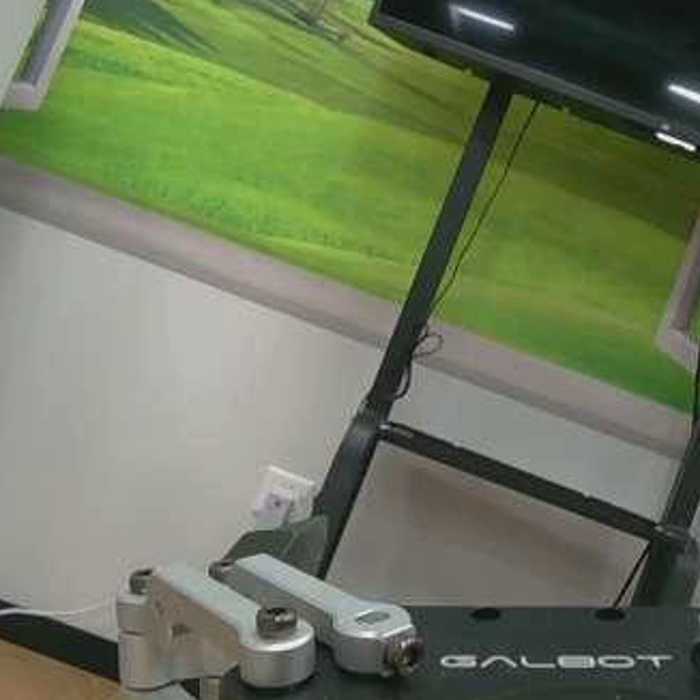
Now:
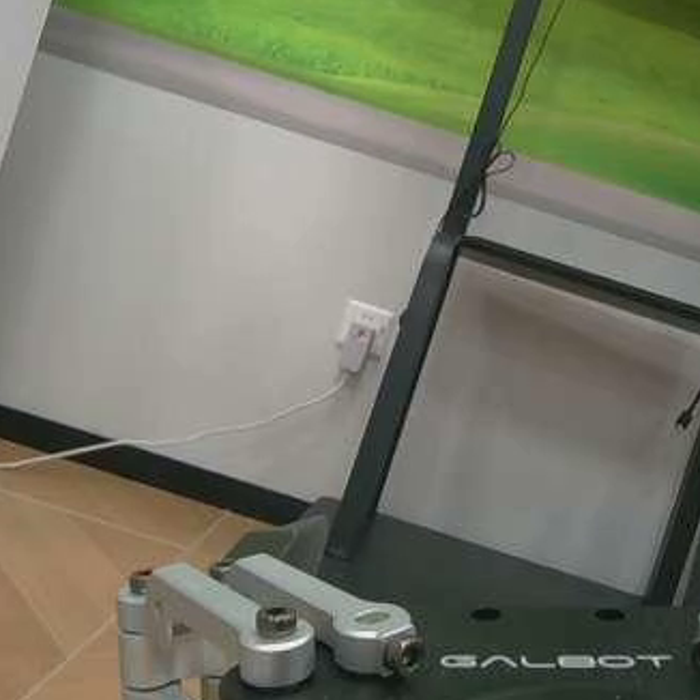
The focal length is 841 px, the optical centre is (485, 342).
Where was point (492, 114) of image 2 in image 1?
[425, 290]
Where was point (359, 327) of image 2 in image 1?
[276, 497]
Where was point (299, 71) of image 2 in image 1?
[234, 230]
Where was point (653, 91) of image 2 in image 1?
[592, 269]
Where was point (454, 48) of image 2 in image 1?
[392, 216]
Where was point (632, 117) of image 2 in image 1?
[569, 294]
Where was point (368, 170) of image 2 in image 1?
[297, 334]
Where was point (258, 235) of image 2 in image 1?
[179, 393]
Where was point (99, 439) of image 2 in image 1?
out of view
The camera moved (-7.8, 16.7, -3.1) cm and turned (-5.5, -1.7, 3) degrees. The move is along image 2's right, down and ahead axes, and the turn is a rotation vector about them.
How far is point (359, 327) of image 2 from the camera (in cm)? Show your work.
Match in image 1: (276, 497)
Lens distortion: small
Without the rotation = (276, 497) rotated by (5.5, 1.7, -3) degrees = (311, 424)
Shift in y = 424 − 327 = 97 px
Pixels from centre = 424 − 342 = 82 px
Depth = (focal length × move down − pixels from centre × move ahead) / shift = (841 × 16.7 − 82 × (-3.1)) / 97 = (14044.7 − (-254.2)) / 97 = 14298.9 / 97 = 147.4 cm
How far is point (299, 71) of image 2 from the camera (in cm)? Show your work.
Match in image 1: (234, 230)
Lens distortion: small
Without the rotation = (234, 230) rotated by (5.5, 1.7, -3) degrees = (249, 161)
Shift in y = 161 − 71 = 90 px
Pixels from centre = 161 − 342 = -181 px
Depth = (focal length × move down − pixels from centre × move ahead) / shift = (841 × 16.7 − (-181) × (-3.1)) / 90 = (14044.7 − 561.1) / 90 = 13483.6 / 90 = 149.8 cm
